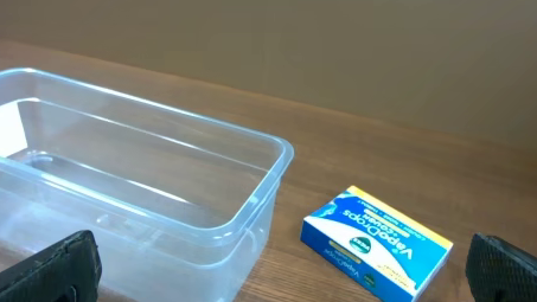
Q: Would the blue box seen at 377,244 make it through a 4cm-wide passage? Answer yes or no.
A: no
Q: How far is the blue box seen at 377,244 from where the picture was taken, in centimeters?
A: 33.1cm
